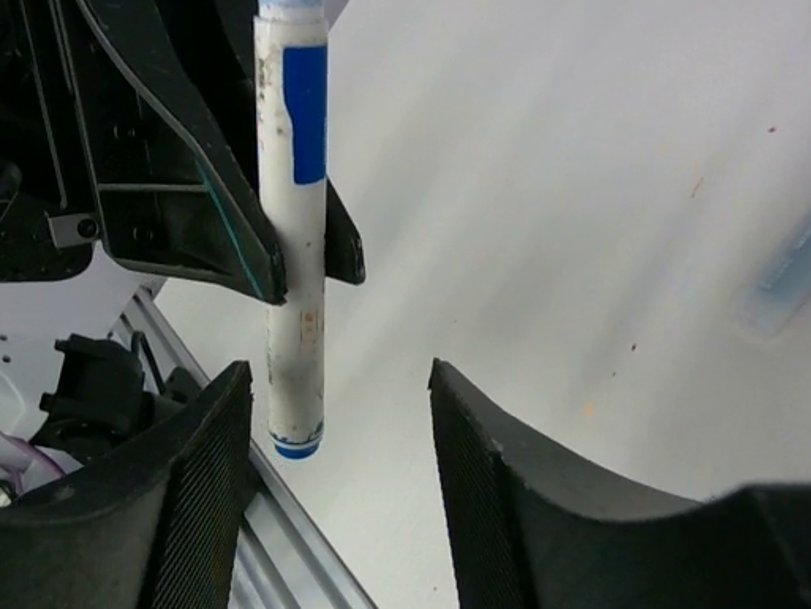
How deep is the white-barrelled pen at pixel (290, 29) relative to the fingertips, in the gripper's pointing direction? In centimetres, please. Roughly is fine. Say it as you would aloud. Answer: three centimetres
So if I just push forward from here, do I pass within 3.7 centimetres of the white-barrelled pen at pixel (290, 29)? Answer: no
